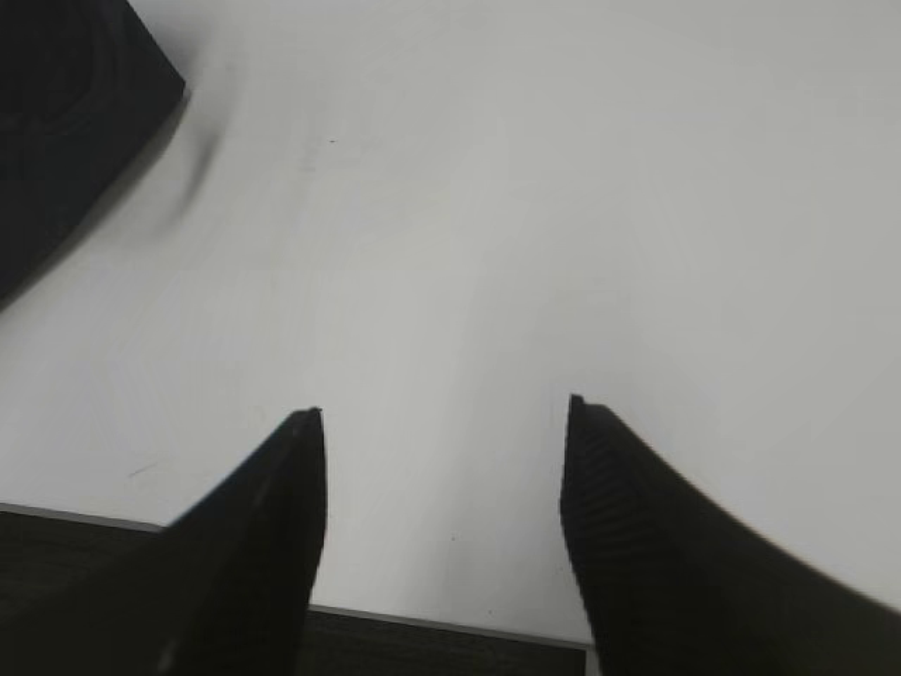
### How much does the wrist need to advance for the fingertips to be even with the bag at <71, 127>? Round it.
12 inches

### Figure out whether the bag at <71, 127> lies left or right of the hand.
left

